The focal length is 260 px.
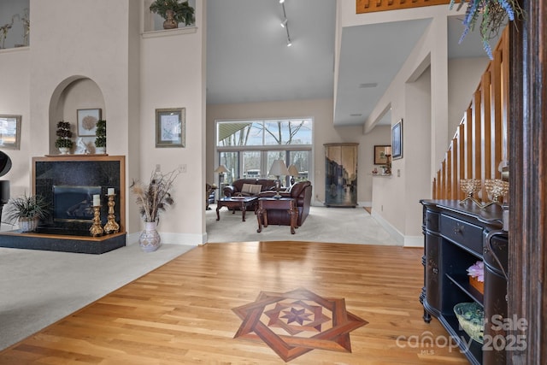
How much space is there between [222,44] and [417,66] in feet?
15.9

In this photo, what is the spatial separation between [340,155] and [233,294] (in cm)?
702

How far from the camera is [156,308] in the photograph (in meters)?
1.98

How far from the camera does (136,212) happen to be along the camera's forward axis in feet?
13.0

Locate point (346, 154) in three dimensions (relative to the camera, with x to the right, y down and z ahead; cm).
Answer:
(239, -92, 845)

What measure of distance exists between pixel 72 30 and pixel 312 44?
4864 millimetres

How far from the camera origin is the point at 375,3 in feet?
9.52

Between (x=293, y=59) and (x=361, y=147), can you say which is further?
(x=361, y=147)

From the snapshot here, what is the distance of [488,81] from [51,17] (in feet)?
18.5

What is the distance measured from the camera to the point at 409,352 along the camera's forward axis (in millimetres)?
1489

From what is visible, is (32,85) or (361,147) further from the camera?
(361,147)

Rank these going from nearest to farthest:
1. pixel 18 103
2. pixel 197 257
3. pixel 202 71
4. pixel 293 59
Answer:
pixel 197 257, pixel 202 71, pixel 18 103, pixel 293 59

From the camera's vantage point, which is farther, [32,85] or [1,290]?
[32,85]

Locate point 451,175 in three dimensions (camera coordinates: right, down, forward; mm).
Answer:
(1624, -62, 2357)

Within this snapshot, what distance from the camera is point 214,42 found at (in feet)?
21.0

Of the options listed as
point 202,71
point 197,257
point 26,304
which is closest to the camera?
point 26,304

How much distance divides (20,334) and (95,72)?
3.56 m

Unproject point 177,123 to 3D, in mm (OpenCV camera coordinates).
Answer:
(-1431, -878, 3850)

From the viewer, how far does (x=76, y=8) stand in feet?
12.7

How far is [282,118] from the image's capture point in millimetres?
9141

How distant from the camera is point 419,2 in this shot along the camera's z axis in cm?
290

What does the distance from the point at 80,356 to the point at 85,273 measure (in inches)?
59.6

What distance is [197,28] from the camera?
3734 mm
